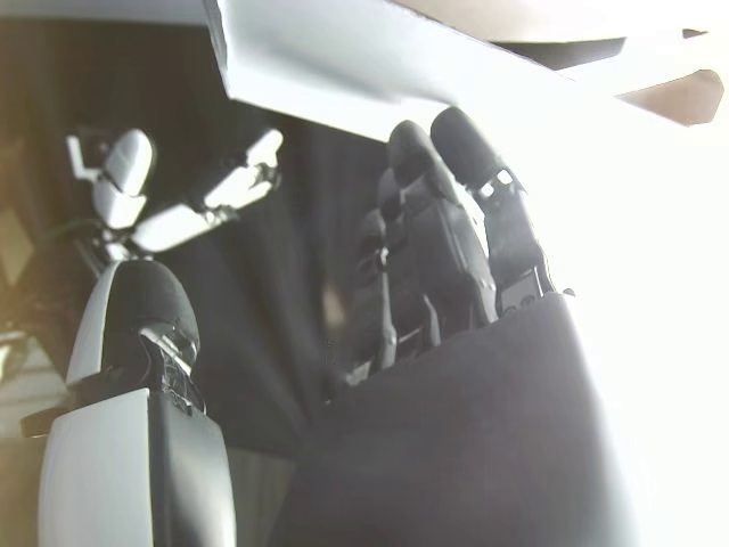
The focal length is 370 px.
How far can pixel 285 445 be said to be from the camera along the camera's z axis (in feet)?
3.280

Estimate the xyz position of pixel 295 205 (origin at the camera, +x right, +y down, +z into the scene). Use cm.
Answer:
(-19.7, -17.7, 78.2)

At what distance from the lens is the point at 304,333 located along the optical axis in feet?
2.912

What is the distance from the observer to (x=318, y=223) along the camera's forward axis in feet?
2.593

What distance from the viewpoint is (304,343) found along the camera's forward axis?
899mm

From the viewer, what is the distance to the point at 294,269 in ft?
2.728

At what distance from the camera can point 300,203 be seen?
0.779 metres

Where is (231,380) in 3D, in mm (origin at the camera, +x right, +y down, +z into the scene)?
(-394, 223, 935)

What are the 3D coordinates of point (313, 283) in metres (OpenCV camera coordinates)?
(-0.171, -0.017, 0.839)

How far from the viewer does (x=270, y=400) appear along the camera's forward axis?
957 mm

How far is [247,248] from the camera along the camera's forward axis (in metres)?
0.816

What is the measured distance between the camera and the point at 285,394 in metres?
0.951
